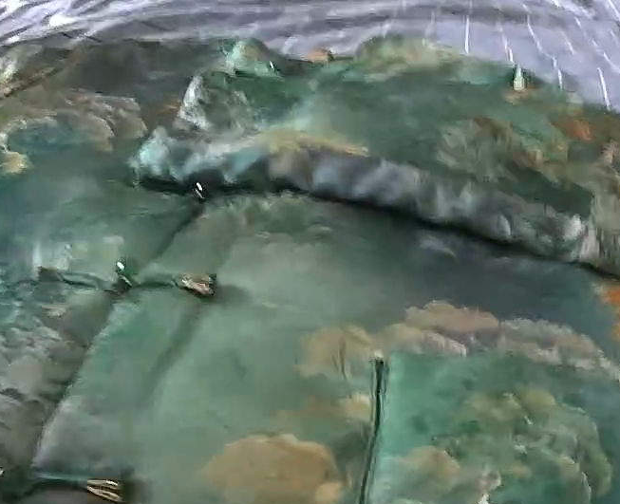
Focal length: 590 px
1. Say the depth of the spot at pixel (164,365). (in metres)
0.20m.
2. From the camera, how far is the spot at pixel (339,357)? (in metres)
0.20m.
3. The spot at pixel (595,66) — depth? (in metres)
0.66m.
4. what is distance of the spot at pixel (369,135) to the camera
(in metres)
0.34m.
